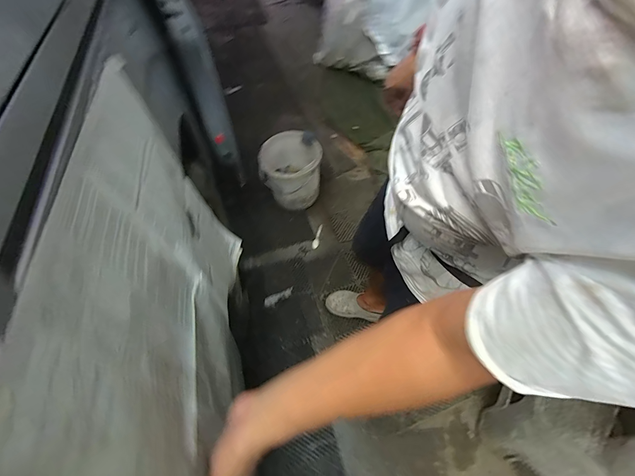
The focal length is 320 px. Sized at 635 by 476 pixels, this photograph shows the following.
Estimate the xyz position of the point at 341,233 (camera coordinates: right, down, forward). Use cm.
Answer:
(12.5, -2.4, 164.9)

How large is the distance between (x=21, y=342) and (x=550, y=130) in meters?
0.378

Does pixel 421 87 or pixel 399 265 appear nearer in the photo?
pixel 421 87

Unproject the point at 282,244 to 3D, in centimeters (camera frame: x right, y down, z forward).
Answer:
(-17.9, 3.5, 163.0)

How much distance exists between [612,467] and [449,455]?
1.507 feet

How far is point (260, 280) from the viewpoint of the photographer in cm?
148.5

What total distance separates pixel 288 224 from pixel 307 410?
4.500 ft

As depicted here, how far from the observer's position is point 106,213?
1.223ft

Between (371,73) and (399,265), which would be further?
(371,73)

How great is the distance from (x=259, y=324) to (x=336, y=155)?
1.142 metres

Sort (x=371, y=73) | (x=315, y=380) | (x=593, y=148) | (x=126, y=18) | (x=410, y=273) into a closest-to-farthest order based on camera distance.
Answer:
(x=593, y=148)
(x=315, y=380)
(x=410, y=273)
(x=126, y=18)
(x=371, y=73)

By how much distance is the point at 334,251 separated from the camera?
1.580m

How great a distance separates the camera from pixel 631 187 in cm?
16.7

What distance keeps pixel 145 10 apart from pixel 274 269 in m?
1.055

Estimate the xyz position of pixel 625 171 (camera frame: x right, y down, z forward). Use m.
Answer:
(0.162, -0.035, 0.168)

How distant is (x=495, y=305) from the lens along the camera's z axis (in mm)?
249

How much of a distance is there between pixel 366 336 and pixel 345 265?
1160 mm

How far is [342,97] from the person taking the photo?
225.8 centimetres

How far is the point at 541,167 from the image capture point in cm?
21.0

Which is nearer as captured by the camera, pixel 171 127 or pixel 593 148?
pixel 593 148

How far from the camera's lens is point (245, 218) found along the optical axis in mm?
1709

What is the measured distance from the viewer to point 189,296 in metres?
0.522

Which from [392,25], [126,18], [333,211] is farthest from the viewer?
[392,25]
